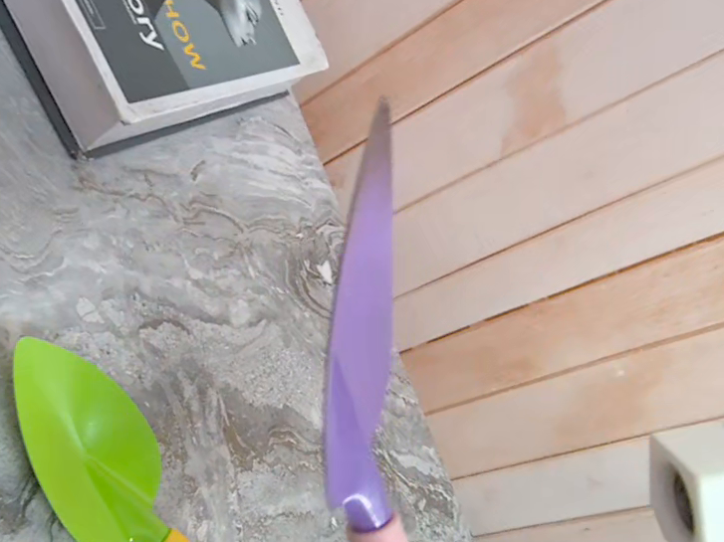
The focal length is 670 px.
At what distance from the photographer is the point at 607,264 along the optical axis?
0.60 meters

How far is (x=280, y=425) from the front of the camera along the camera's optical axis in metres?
0.43

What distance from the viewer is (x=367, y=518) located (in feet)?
0.65

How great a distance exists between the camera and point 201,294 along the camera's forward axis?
405mm

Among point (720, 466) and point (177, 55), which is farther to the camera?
point (177, 55)

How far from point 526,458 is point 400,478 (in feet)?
0.56

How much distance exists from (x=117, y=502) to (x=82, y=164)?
0.561 feet

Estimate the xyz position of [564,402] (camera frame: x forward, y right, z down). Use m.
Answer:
(0.637, 0.181, 0.118)

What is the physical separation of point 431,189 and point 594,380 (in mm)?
216

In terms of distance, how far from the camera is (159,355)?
358 millimetres

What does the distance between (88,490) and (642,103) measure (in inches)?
19.24

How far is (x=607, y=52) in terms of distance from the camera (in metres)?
0.57

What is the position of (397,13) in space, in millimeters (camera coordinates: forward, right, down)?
(617, 24, -198)

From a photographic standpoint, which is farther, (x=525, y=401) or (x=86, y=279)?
(x=525, y=401)

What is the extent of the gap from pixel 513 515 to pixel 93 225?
509 millimetres

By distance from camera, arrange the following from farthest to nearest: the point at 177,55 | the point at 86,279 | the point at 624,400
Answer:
the point at 624,400
the point at 177,55
the point at 86,279

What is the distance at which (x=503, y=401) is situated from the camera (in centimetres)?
65.5

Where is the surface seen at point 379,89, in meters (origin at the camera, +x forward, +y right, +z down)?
(0.634, 0.010, -0.145)

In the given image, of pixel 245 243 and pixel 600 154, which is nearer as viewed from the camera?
pixel 245 243

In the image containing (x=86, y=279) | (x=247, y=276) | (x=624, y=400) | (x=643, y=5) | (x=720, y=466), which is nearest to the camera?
(x=720, y=466)

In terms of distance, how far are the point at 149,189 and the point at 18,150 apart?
0.09 m

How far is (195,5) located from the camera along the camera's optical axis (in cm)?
42.7

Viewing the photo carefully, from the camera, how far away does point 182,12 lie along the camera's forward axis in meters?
0.41
